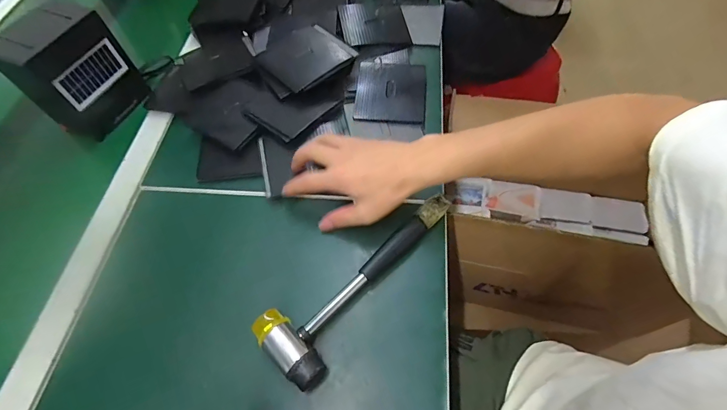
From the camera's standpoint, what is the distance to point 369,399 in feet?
1.162

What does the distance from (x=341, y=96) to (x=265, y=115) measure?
0.111m

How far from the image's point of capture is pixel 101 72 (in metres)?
0.508

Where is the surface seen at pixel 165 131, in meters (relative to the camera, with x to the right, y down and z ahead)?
(-0.286, -0.105, 0.535)

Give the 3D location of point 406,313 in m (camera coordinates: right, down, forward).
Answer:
(0.045, 0.114, 0.389)

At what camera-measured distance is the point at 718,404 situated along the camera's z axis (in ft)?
0.778

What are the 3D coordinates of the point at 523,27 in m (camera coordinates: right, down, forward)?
(0.381, -0.421, 0.883)

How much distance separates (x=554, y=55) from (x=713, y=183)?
809mm

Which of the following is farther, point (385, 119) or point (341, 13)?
point (341, 13)

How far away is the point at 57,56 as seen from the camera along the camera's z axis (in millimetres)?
455

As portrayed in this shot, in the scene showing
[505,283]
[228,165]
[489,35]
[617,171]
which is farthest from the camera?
[489,35]

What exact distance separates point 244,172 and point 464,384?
0.420 m

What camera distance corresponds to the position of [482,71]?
1016 millimetres

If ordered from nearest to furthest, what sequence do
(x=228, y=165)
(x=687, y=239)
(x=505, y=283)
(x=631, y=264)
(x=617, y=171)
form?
(x=687, y=239) → (x=617, y=171) → (x=228, y=165) → (x=631, y=264) → (x=505, y=283)

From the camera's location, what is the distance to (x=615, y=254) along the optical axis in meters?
0.575

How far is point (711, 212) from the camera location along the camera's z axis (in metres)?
0.268

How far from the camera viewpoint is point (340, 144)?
425 millimetres

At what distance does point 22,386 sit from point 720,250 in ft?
1.999

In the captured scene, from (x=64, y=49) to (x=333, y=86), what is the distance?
337 millimetres

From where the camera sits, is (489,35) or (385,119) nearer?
(385,119)

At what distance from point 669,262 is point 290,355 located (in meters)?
0.348

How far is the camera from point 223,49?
59.6 cm

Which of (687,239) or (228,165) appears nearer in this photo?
(687,239)
